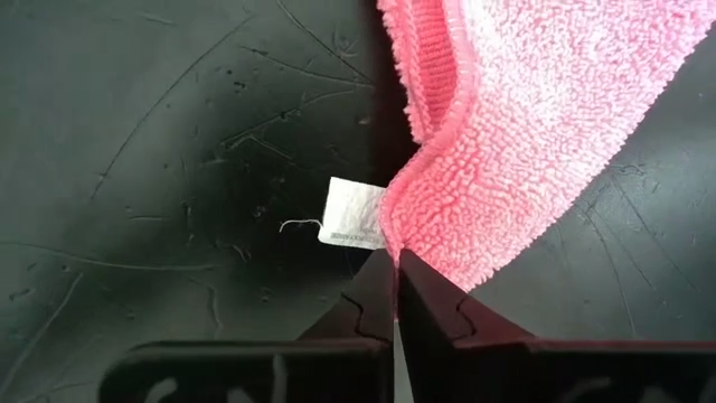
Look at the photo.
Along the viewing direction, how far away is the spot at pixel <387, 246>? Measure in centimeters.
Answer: The spot at pixel <387, 246> sits about 10.7 centimeters away.
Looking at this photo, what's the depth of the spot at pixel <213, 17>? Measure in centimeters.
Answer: Its depth is about 9.0 centimeters.
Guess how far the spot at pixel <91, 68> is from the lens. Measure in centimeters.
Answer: It's 8.4 centimeters away.
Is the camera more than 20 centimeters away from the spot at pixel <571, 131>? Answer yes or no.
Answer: no
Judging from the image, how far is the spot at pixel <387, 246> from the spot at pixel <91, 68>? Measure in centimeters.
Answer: Somewhere around 8.7 centimeters.
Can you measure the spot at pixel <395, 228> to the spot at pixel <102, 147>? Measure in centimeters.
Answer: That's roughly 7.9 centimeters.
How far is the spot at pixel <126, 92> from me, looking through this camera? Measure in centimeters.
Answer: The camera is 8.8 centimeters from the spot at pixel <126, 92>.
